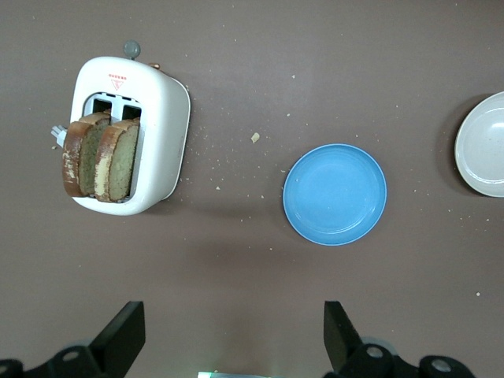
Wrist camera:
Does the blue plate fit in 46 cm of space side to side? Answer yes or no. Yes.
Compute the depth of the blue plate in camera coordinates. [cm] Around 59.8 cm.
